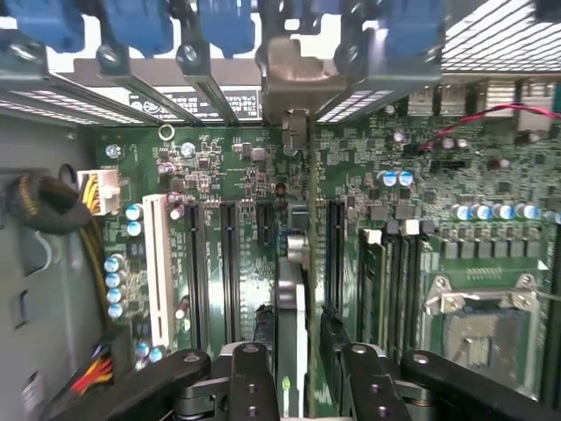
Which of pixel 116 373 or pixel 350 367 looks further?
pixel 116 373

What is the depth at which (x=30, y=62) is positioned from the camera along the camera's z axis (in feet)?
0.28

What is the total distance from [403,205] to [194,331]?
145 mm

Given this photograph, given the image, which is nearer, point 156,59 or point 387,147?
point 156,59

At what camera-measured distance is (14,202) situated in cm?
13.4

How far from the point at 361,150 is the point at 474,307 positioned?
0.12m

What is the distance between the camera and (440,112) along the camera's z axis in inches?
7.21

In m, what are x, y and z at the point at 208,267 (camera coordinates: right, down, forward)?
(-0.042, 0.031, 0.203)

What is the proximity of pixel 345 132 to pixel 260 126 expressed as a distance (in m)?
0.05

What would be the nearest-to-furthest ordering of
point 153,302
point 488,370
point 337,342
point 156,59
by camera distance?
point 156,59 → point 337,342 → point 153,302 → point 488,370

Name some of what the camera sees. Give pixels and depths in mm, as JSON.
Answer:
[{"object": "gpu", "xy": [298, 289], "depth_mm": 131}, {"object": "silver metal bracket", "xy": [303, 74], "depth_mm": 92}, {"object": "motherboard", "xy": [491, 218], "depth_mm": 208}]

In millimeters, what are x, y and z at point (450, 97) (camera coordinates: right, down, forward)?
(91, -62, 182)

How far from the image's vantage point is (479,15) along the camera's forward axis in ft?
0.31

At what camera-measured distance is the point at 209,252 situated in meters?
0.20

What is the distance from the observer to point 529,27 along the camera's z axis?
105 millimetres

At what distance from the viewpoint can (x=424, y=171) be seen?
202mm

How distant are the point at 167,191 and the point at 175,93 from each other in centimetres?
9.2

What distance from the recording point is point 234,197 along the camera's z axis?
200mm
